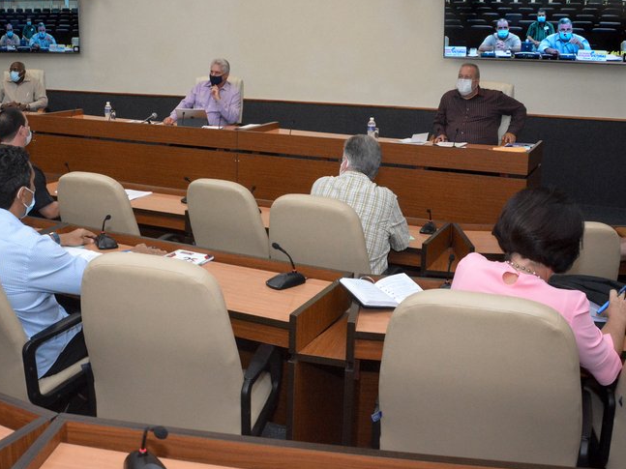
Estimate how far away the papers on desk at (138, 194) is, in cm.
478.7
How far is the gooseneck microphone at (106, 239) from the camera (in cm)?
335.9
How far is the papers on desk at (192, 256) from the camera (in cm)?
323.2
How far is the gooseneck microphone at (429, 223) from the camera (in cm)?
402.0
